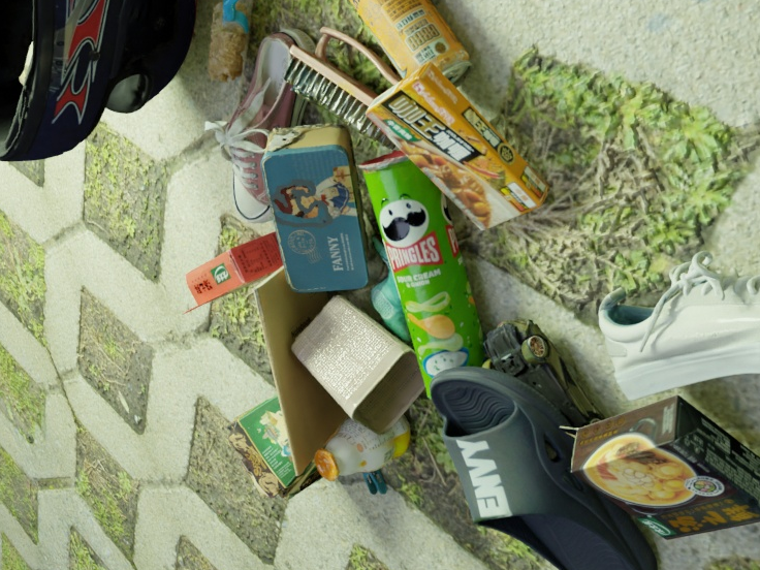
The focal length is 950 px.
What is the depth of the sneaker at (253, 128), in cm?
101.4
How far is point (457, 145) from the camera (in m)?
0.793
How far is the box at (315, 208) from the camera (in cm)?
94.8
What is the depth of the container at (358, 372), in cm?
97.5
